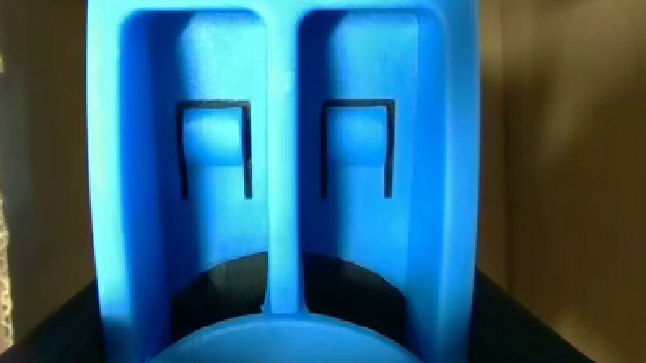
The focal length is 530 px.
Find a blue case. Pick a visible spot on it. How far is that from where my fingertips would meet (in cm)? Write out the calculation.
Where the fingertips would meet: pixel (288, 300), depth ≈ 9.5 cm
Blue case: pixel (285, 83), depth ≈ 6.9 cm
Ahead = object depth - fingertip depth = 6.9 - 9.5 = -2.6 cm
Right of the fingertips ≈ 0.0 cm
Down from the fingertips ≈ -3.8 cm
Straight-line distance = √(ahead² + right² + down²) = √((-2.6)² + 0.0² + (-3.8)²) = 4.6 cm
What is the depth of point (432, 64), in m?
0.07
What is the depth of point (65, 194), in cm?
9.9
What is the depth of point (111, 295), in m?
0.07
